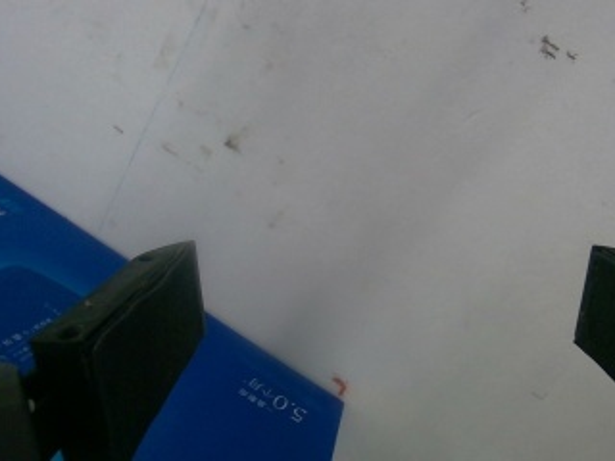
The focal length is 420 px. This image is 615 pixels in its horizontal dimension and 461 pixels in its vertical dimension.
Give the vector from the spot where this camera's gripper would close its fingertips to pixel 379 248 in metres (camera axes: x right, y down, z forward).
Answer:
(0.015, 0.001, 0.087)

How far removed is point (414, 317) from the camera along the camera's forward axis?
20.3 centimetres

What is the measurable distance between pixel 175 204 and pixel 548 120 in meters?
0.178

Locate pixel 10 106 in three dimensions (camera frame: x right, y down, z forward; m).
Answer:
(-0.147, -0.062, 0.221)

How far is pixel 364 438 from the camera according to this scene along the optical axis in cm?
22.6

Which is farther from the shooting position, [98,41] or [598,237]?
[98,41]

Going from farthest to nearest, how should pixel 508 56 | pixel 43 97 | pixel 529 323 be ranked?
pixel 43 97, pixel 529 323, pixel 508 56

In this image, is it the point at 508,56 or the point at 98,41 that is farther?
the point at 98,41

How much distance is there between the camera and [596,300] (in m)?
0.084

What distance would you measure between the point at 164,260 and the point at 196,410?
0.350 feet

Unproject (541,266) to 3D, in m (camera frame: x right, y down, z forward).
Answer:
(0.109, 0.017, 0.185)

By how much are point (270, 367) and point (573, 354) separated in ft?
0.493

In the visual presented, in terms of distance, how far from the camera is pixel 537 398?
20.1 cm

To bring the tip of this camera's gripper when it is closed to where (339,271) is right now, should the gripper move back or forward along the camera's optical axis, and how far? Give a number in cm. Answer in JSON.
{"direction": "forward", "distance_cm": 9.4}

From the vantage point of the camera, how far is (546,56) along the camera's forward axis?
16.4cm

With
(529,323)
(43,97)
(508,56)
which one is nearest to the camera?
(508,56)

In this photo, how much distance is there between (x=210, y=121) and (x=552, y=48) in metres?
0.153

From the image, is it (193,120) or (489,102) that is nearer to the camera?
(489,102)

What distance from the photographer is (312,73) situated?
0.186 meters

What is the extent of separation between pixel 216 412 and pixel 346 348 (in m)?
0.072

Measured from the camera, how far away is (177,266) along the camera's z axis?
3.47 inches

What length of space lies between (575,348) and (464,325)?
0.180ft

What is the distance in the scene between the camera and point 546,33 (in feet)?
0.532

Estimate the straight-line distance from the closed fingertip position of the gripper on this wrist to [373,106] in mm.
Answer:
96

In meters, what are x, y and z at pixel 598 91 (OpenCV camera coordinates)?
(0.122, -0.058, 0.163)

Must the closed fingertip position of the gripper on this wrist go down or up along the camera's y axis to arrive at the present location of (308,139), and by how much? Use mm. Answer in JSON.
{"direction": "up", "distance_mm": 50}

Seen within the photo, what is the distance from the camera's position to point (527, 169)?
176mm
